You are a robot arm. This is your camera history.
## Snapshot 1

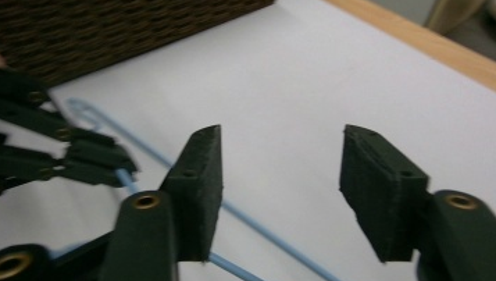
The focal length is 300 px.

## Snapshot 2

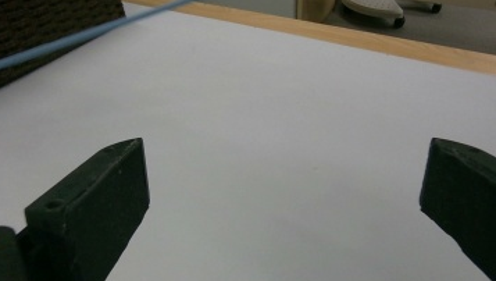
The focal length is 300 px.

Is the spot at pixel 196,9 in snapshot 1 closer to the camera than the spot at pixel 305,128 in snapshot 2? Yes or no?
No.
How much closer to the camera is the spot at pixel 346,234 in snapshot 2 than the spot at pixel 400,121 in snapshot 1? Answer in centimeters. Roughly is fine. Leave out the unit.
8
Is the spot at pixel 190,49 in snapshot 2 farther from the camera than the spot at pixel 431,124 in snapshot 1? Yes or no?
Yes.
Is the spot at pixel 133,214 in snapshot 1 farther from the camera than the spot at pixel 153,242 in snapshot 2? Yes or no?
No.
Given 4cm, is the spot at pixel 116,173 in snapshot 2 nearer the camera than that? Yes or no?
No.
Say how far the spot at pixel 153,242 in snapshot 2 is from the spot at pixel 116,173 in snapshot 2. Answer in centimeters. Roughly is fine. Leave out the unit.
16
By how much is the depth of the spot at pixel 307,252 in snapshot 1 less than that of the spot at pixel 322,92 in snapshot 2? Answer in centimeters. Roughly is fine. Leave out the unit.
12
